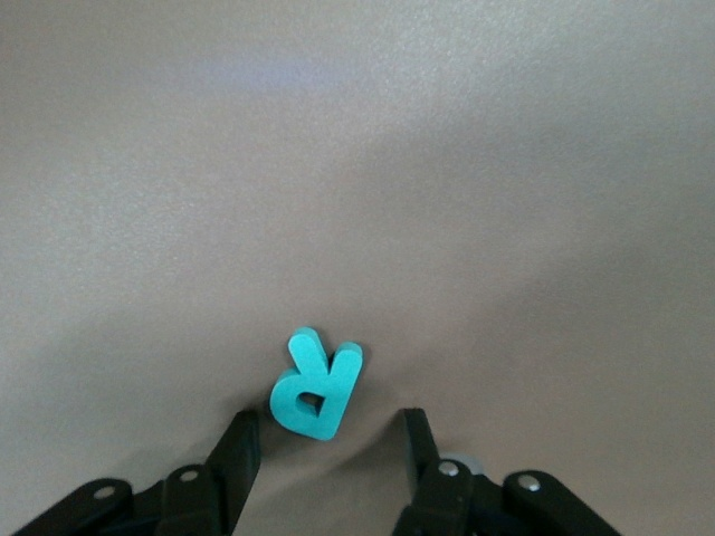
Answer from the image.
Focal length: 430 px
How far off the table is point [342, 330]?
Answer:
about 0.0 centimetres
